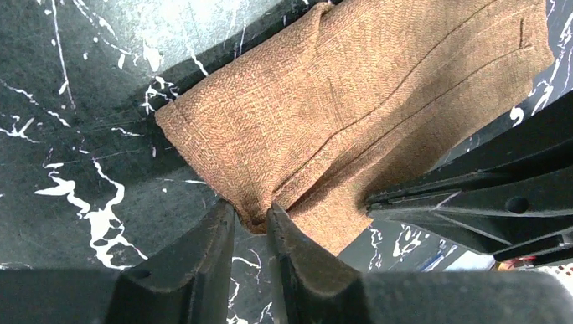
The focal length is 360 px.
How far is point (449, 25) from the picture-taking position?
20.7cm

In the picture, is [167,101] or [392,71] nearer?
[167,101]

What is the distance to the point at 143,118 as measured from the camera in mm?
138

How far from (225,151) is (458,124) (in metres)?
0.187

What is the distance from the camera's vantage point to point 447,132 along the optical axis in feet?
0.848

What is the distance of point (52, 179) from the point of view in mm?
129

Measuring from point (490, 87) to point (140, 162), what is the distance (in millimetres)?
239

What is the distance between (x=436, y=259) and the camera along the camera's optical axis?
457mm

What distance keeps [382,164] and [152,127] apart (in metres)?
0.144

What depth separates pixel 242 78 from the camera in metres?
0.135

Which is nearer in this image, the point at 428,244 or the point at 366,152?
the point at 366,152

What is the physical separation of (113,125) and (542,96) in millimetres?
389

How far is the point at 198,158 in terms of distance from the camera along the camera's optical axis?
13.7 cm

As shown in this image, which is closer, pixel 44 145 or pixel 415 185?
pixel 44 145

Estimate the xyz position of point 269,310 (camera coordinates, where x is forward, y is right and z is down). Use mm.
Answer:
(282, -14, 116)

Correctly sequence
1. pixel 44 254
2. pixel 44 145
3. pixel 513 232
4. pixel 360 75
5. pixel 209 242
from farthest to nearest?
pixel 513 232, pixel 360 75, pixel 44 254, pixel 44 145, pixel 209 242

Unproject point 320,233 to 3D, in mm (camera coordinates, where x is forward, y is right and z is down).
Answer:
(220, 20, 43)

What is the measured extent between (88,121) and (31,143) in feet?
0.066

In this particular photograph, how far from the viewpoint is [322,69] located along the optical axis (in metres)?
0.158

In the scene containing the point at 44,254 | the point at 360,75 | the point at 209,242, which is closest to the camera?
the point at 209,242

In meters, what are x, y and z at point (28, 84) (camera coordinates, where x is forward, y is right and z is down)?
(0.108, -0.083, -0.025)

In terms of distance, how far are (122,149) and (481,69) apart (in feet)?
0.756

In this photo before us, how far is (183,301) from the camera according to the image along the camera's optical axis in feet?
0.165
